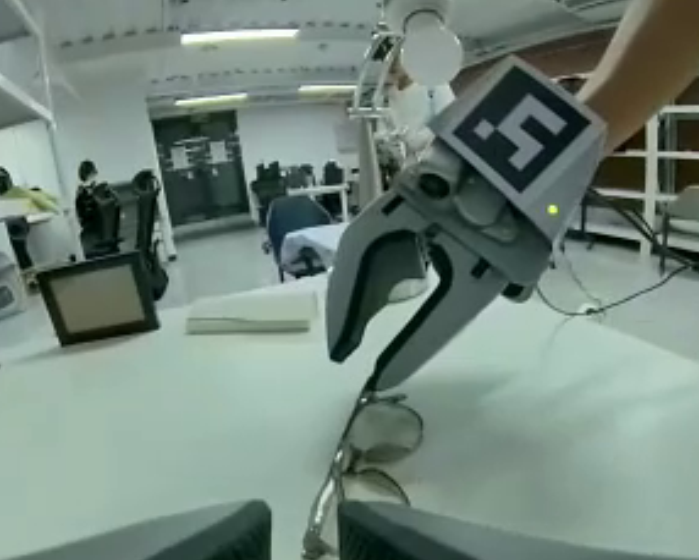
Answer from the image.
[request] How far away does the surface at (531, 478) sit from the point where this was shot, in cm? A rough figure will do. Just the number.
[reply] 19
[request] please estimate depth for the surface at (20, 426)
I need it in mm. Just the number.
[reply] 245
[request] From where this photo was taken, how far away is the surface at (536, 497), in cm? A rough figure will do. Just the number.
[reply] 18
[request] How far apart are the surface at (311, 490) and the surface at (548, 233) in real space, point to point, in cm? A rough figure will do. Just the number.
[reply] 19
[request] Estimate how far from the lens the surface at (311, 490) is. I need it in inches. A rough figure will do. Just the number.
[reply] 8
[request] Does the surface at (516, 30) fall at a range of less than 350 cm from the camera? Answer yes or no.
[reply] No
